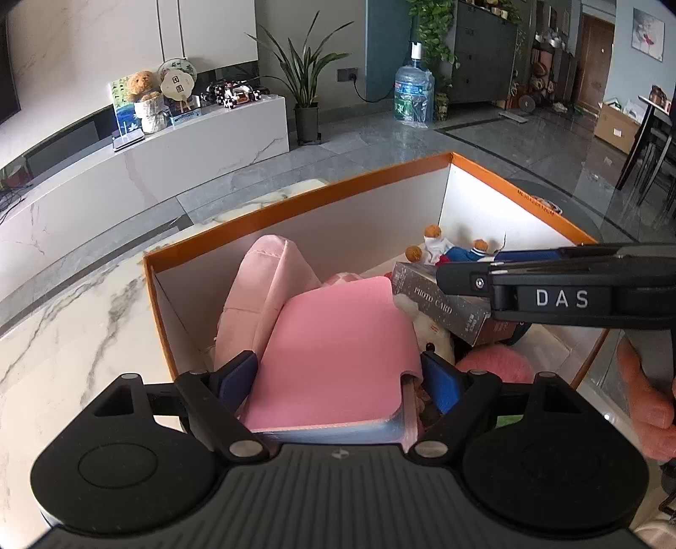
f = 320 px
<question>What's the camera's distance to the pink pouch at pixel (x=262, y=294)?</question>
<answer>roughly 19.0 centimeters</answer>
<question>Please determine how far apart the orange-rimmed box at pixel (x=296, y=202) and the pink pouch at pixel (x=262, y=294) are.</question>
<answer>roughly 7.5 centimeters</answer>
<question>What's the as-the-crow-flies distance from point (x=497, y=358) to point (x=547, y=397)?</question>
<answer>roughly 11.7 centimeters</answer>
<question>closest to cam between the orange-rimmed box at pixel (x=296, y=202) and point (x=504, y=506)?</question>
<answer>point (x=504, y=506)</answer>
<question>Given 60 centimeters, is point (x=380, y=272) nearer the camera than that? (yes/no)</question>
<answer>yes</answer>
<question>I'd like the distance from the camera to point (x=330, y=41).</question>
<answer>roughly 150.8 centimeters</answer>
